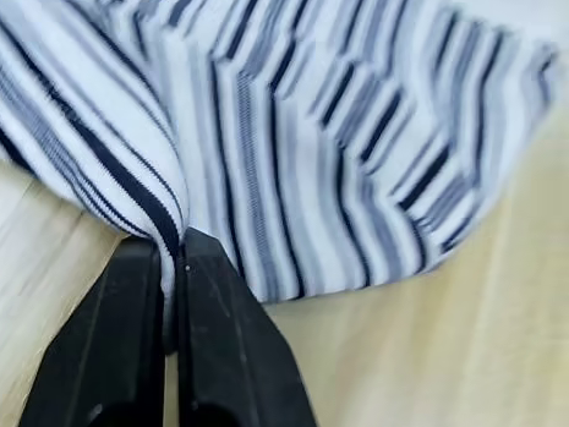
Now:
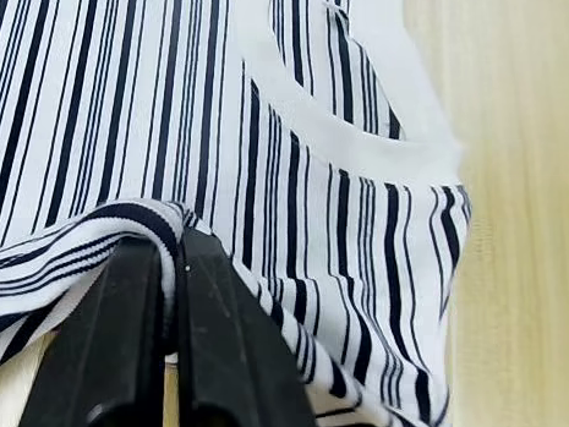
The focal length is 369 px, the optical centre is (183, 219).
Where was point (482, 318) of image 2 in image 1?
[533, 204]
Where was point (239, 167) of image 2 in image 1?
out of view
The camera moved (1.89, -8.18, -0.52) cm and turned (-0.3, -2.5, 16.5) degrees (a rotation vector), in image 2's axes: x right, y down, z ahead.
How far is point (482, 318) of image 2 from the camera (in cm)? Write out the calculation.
In image 1: (533, 204)
Lens distortion: small
Without the rotation = (533, 204) rotated by (0.3, 2.5, -16.5) degrees = (545, 96)
Disparity in y = 96 - 318 = -222 px
Pixels from centre = 96 - 219 = -123 px
Depth = (focal length · move down - pixels from centre · move ahead) / disparity = (369 · (-8.18) - (-123) · (-0.52)) / (-222) = (-3018.42 - 63.96) / (-222) = -3082.38 / (-222) = 13.9 cm
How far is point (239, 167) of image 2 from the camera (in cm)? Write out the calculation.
In image 1: out of view, so can't triangulate
Depth by eye ≈ 13.8 cm
